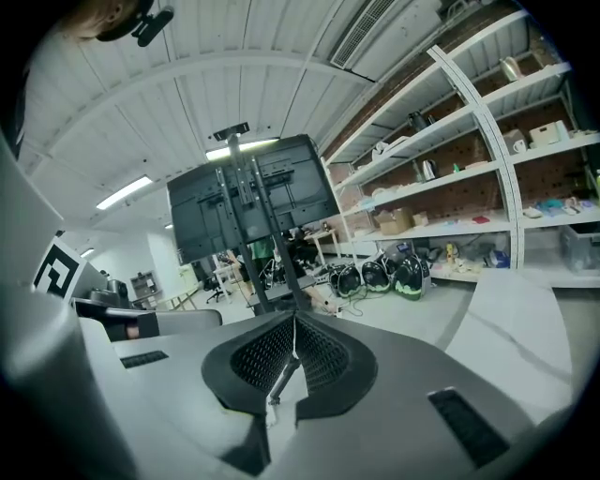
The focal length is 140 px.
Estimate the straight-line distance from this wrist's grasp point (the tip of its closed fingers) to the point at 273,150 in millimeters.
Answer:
1109

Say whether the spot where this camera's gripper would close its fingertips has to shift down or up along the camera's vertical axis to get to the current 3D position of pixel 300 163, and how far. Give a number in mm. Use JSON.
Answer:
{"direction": "up", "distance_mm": 582}

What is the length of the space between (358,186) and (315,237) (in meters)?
1.428

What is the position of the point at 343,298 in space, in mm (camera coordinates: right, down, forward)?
(570, 756, 1665)

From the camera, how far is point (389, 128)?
4.565 ft

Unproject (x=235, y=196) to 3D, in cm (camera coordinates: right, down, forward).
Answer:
(-40.1, -27.0, 86.2)

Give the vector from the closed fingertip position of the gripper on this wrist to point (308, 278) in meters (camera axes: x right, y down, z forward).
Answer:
(0.085, 0.239, 0.894)

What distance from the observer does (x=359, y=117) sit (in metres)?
1.840

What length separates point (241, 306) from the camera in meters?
2.420

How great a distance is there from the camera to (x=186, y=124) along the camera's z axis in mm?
1360

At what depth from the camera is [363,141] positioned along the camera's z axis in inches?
64.42

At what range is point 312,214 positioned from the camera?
0.900 meters

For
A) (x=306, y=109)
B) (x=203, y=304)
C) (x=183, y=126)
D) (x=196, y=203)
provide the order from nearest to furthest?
1. (x=196, y=203)
2. (x=183, y=126)
3. (x=306, y=109)
4. (x=203, y=304)

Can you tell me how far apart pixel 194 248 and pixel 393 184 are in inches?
98.42

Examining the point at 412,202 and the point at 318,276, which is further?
the point at 318,276

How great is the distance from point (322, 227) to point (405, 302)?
105.81 inches

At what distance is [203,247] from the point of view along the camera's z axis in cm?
84.9

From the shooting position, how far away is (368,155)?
6.558 feet

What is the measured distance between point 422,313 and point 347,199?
242.8 centimetres

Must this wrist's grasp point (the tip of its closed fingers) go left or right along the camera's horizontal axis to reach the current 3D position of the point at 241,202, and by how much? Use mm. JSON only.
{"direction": "left", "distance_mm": 333}

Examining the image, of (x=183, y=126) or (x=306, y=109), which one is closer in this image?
(x=183, y=126)

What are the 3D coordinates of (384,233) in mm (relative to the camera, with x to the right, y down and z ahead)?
(1029, -50, 1543)

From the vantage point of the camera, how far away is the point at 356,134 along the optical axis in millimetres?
1398

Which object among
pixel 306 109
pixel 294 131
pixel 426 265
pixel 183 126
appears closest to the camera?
pixel 426 265

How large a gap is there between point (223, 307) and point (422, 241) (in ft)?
11.686

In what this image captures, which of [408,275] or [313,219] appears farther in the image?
[408,275]

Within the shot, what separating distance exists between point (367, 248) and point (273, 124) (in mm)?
2944
